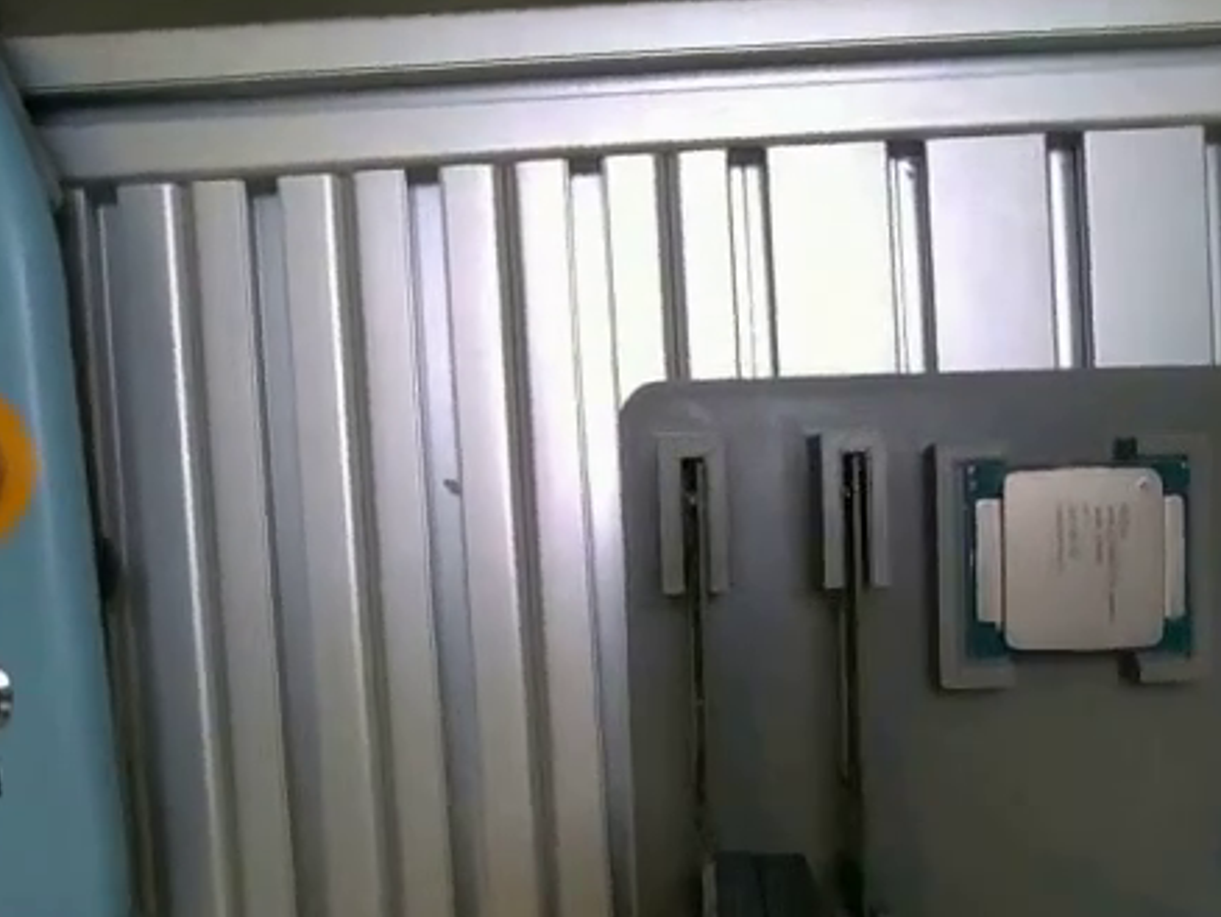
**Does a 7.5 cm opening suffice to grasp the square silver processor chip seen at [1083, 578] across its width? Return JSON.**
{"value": true}

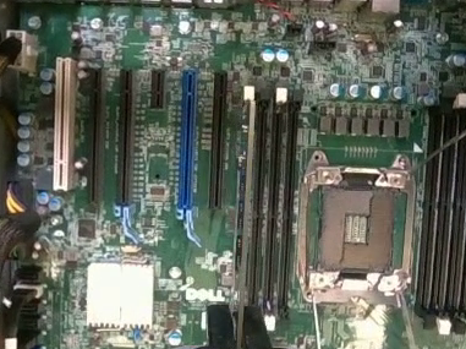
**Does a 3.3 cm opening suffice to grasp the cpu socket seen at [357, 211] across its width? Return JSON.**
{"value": false}

